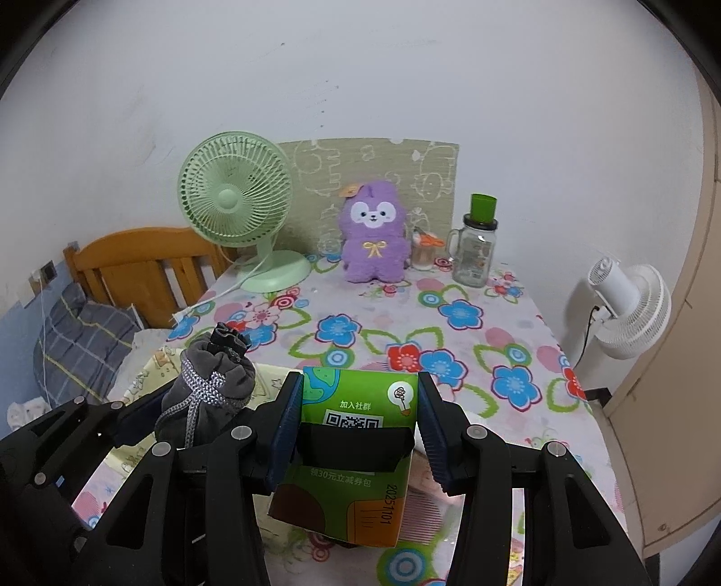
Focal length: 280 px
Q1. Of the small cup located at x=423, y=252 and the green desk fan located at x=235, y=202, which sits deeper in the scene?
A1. the small cup

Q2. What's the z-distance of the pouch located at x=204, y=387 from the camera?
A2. about 101 mm

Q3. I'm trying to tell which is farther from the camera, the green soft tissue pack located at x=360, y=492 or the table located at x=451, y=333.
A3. the table

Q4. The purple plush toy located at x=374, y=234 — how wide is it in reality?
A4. about 130 mm

